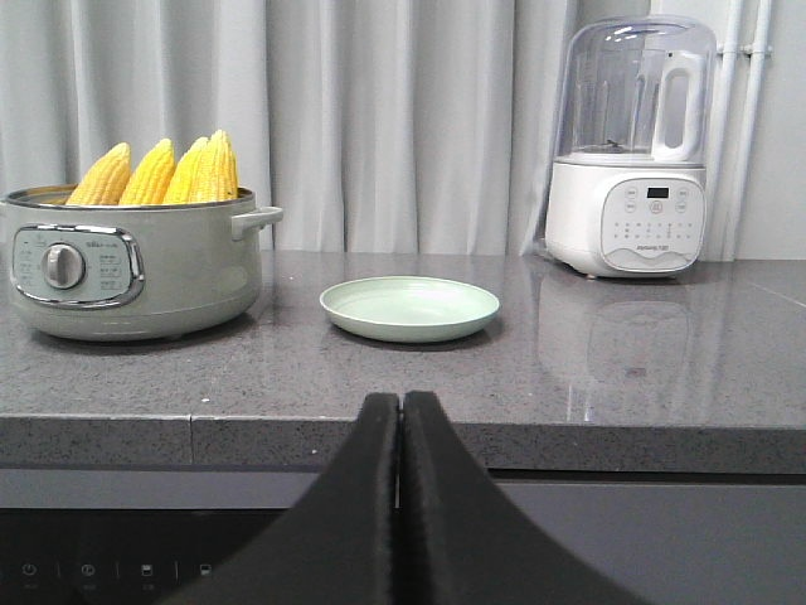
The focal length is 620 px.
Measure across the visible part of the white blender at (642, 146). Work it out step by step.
Actual size ≈ 22.7 cm
Endpoints: (557, 142), (703, 150)
Size in the image = √((703 − 557)² + (150 − 142)²) = 146 px
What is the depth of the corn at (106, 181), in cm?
68.0
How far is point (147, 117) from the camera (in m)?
1.04
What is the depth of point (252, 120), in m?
1.03
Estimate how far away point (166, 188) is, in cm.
72.5
